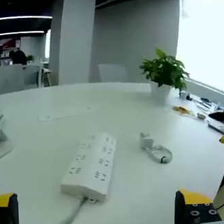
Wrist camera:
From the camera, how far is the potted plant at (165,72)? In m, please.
Looks like 0.807 m.

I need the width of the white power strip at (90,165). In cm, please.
9.2 cm, roughly.

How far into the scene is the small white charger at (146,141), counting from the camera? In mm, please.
It's 408 mm away.

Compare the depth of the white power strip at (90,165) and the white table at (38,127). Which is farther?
The white table sits farther back.

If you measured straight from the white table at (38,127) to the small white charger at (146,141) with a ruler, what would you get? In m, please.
roughly 0.365 m

